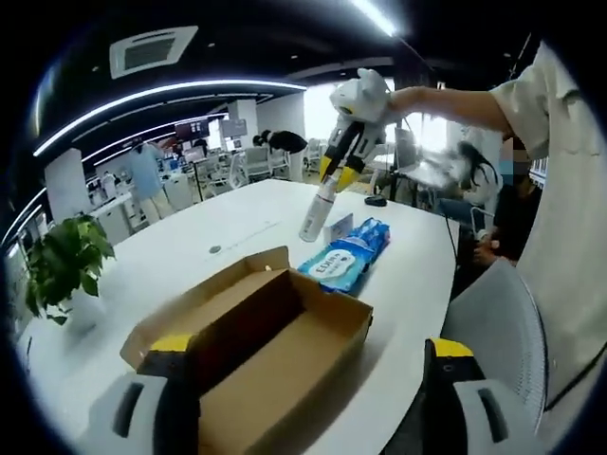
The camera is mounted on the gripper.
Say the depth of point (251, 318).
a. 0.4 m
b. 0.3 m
b
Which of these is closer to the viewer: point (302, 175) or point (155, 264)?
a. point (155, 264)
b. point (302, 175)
a
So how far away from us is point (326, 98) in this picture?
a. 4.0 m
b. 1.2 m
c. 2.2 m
a
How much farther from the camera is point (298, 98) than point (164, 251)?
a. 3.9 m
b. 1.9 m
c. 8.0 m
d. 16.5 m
a
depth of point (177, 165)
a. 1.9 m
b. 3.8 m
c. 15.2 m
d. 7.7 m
b
